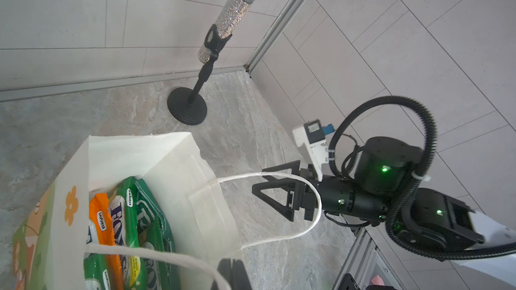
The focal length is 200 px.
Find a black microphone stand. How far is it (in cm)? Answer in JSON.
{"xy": [186, 103], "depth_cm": 56.4}
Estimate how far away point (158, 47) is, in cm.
51.6
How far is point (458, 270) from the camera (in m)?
0.605
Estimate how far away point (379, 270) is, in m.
0.688
